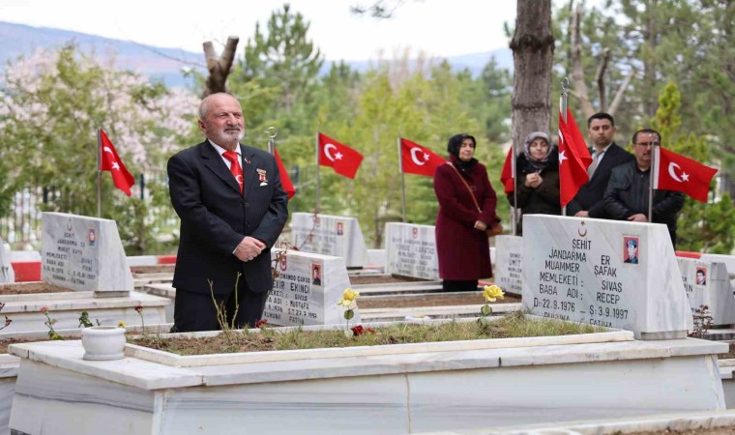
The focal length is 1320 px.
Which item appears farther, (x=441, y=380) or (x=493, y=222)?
(x=493, y=222)

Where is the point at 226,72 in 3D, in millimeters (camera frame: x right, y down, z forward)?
(-2087, -2158, 19547)

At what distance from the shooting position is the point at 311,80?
40.5m

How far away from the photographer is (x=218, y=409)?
19.8ft

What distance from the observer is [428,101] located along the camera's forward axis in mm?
39875

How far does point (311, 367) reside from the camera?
6227 mm

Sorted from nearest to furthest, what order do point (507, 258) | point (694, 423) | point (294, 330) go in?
point (694, 423)
point (294, 330)
point (507, 258)

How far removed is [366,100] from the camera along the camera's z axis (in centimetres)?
2858

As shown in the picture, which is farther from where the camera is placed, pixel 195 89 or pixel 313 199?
pixel 195 89

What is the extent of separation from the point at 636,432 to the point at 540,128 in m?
9.36

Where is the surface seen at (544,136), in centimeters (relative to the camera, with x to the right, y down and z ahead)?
(161, -73, 1194)

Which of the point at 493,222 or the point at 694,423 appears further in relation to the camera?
the point at 493,222

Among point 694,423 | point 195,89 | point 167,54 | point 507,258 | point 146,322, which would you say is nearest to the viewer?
point 694,423

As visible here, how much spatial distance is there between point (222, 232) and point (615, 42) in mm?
27804

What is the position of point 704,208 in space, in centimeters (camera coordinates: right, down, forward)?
(481, -13, 1881)

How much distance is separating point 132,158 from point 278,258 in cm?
1450

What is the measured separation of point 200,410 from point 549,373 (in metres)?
1.90

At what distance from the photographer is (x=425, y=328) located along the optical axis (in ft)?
24.6

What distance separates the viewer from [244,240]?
24.9 ft

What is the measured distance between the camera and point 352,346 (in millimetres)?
6867

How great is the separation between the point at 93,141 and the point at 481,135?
15611 mm

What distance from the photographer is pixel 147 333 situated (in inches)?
295

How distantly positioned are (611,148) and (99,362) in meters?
6.28
